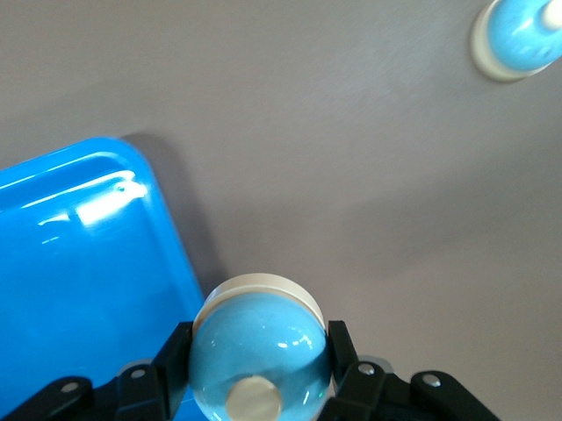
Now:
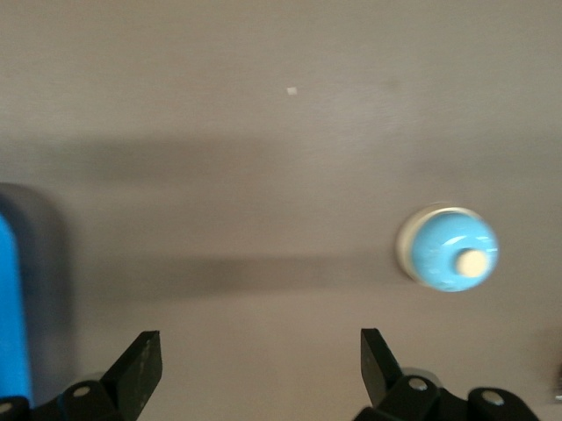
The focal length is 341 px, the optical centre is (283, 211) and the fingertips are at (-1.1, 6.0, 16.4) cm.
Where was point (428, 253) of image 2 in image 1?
[511, 35]
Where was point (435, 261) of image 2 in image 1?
[521, 38]
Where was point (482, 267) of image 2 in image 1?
out of view
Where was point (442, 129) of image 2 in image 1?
out of view
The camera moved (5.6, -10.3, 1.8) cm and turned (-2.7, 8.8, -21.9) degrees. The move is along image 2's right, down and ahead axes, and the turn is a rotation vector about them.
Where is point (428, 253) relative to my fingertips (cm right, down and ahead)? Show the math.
In image 1: (511, 35)
Lens distortion: small
Corrected for the turn = (511, 35) rotated by (2.7, -8.8, 21.9) degrees = (492, 114)
Disparity in y = 114 - 253 = -139 px
Pixels from centre = 114 - 211 = -97 px
Depth = (focal length * move down - pixels from centre * move ahead) / disparity = (341 * (-10.3) - (-97) * 1.8) / (-139) = (-3512.3 - (-174.6)) / (-139) = -3337.7 / (-139) = 24.0 cm
Right of the camera = (x - centre x) * depth / focal length = (428 - 283) * 24.0 / 341 = 10.2 cm
Down from the camera = (y - centre y) * depth / focal length = (253 - 211) * 24.0 / 341 = 3.0 cm
From the fingertips = (right, down, depth) - fingertips = (10.2, 3.0, 24.0) - (-1.1, 6.0, 16.4) = (11.3, -3.0, 7.6) cm
Would the fingertips close on that exact spot? no
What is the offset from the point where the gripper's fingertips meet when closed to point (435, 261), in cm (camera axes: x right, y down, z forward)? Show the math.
In image 1: (521, 38)
Lens distortion: small
Corrected for the turn = (521, 38) rotated by (2.7, -8.8, 21.9) degrees = (499, 121)
Disparity in y = 121 - 261 = -140 px
Pixels from centre = 121 - 211 = -90 px
Depth = (focal length * move down - pixels from centre * move ahead) / disparity = (341 * (-10.3) - (-90) * 1.8) / (-140) = (-3512.3 - (-162)) / (-140) = -3350.3 / (-140) = 23.9 cm
Right of the camera = (x - centre x) * depth / focal length = (435 - 283) * 23.9 / 341 = 10.7 cm
Down from the camera = (y - centre y) * depth / focal length = (261 - 211) * 23.9 / 341 = 3.5 cm
From the fingertips = (right, down, depth) - fingertips = (10.7, 3.5, 23.9) - (-1.1, 6.0, 16.4) = (11.8, -2.5, 7.5) cm
Would the fingertips close on that exact spot? no
